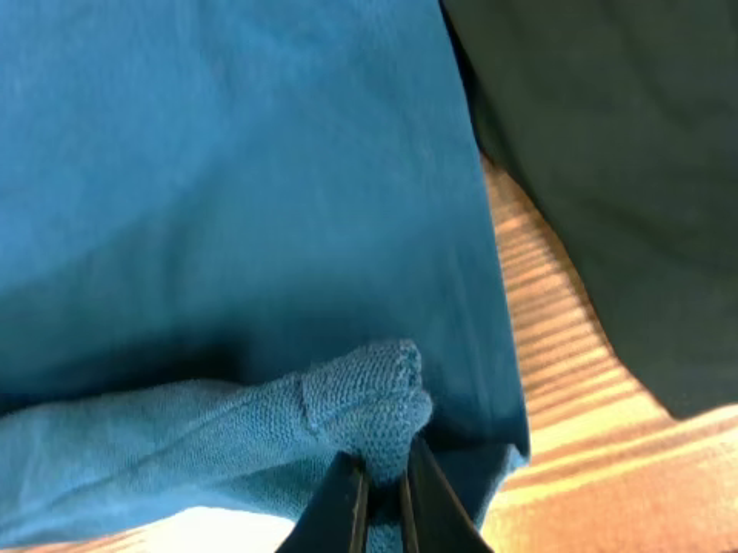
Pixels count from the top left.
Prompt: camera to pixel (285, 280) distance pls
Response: 9.2 inches

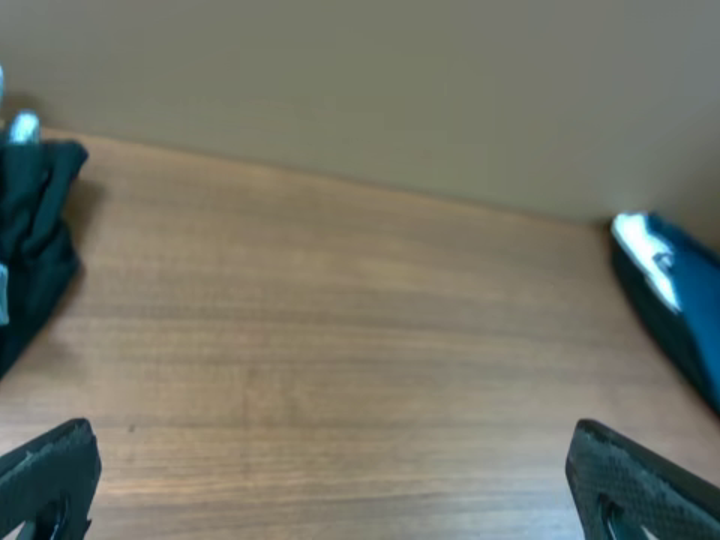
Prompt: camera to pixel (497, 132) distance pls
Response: 23.6 inches

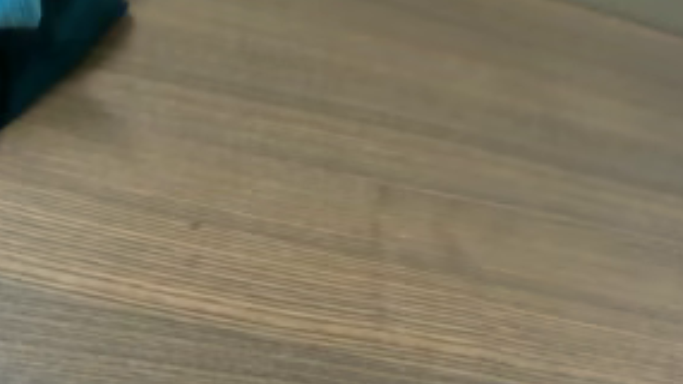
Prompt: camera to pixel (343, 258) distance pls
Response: 12.8 inches

